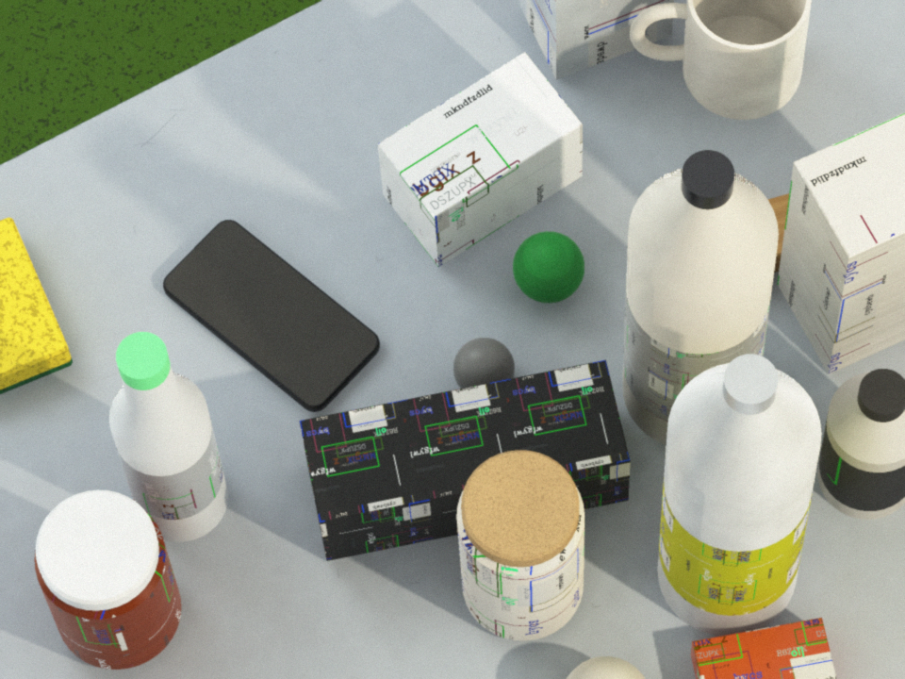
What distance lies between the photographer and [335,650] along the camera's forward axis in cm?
219.7

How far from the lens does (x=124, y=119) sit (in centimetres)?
235.2

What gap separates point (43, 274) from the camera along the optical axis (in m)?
2.308

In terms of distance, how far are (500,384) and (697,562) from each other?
187 mm

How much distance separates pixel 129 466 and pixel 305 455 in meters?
0.128

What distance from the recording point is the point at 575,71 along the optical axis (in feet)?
7.721

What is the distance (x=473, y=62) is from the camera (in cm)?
236.2

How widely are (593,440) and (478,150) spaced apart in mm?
212

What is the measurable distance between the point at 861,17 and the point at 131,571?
65.1 cm

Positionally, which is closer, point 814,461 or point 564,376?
point 814,461

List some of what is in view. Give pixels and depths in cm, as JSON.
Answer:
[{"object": "jar", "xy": [521, 545], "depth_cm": 206.6}]

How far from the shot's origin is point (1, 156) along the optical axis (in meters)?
3.096

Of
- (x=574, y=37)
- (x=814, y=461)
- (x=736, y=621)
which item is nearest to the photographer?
(x=814, y=461)

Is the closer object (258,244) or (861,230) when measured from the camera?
(861,230)

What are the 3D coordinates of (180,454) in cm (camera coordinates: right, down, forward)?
(-16.4, 6.9, 210.3)

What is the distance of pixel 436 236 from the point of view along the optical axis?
2.257 m

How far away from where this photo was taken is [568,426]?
217.7cm

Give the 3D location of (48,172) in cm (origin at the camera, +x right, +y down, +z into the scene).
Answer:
(-27.0, -11.2, 233.8)
